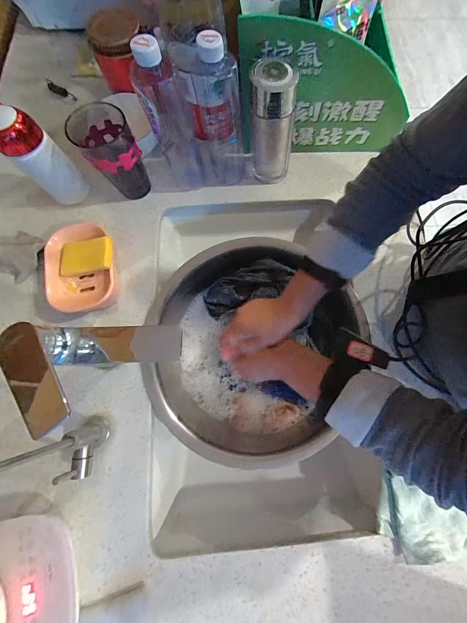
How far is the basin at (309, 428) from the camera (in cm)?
48.1
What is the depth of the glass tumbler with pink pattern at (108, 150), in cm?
47.4
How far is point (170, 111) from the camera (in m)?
0.41
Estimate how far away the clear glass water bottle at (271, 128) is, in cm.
47.0
